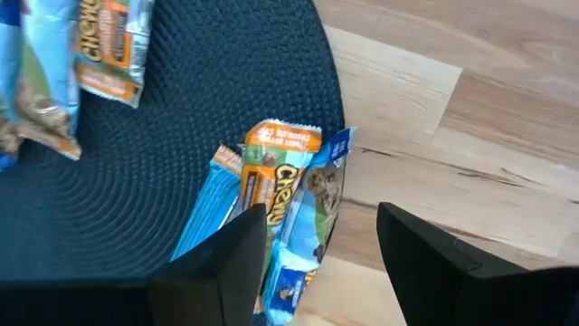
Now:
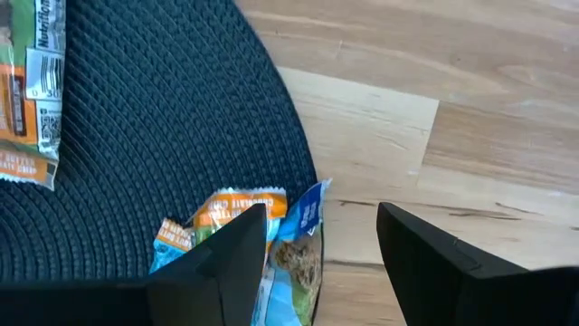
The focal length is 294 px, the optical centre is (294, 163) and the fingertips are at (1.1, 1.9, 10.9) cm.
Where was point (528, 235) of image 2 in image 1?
[529, 202]
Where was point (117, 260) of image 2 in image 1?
[174, 175]
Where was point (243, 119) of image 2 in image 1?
[290, 68]
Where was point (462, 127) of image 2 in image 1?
[480, 95]
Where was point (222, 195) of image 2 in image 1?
[269, 123]
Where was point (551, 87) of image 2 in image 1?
[569, 66]
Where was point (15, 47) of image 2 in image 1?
out of view
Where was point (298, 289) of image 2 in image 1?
[321, 212]
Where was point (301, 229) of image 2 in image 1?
[331, 159]
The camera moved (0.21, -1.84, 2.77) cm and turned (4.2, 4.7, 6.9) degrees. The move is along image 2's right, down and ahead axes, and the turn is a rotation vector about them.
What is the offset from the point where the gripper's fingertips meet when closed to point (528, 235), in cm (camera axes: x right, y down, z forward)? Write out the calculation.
Same point in image 1: (529, 202)
Lens distortion: small
Corrected for the turn = (529, 202) rotated by (-4.2, -4.7, -6.9) degrees = (498, 195)
Disparity in y = 195 - 235 = -40 px
Pixels from centre = 195 - 163 = 32 px
Depth = (focal length * move down - pixels from centre * move ahead) / disparity = (294 * (-1.84) - 32 * 2.77) / (-40) = (-540.96 - 88.64) / (-40) = -629.6 / (-40) = 15.7 cm
Right of the camera ~ 12.7 cm
Down from the camera ~ 4.0 cm
Offset = (right, down, depth) - fingertips = (12.7, 4.0, 15.7) - (1.1, 1.9, 10.9) = (11.6, 2.1, 4.8) cm
Between the fingers? no
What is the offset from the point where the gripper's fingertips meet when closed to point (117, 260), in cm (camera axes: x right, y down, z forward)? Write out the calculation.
Same point in image 1: (174, 175)
Lens distortion: small
Corrected for the turn = (174, 175) rotated by (-4.2, -4.7, -6.9) degrees = (148, 214)
Disparity in y = 214 - 260 = -46 px
Pixels from centre = 214 - 163 = 51 px
Depth = (focal length * move down - pixels from centre * move ahead) / disparity = (294 * (-1.84) - 51 * 2.77) / (-46) = (-540.96 - 141.27) / (-46) = -682.23 / (-46) = 14.8 cm
Right of the camera ~ -9.1 cm
Down from the camera ~ 4.9 cm
Offset = (right, down, depth) - fingertips = (-9.1, 4.9, 14.8) - (1.1, 1.9, 10.9) = (-10.2, 3.0, 3.9) cm
Between the fingers? no
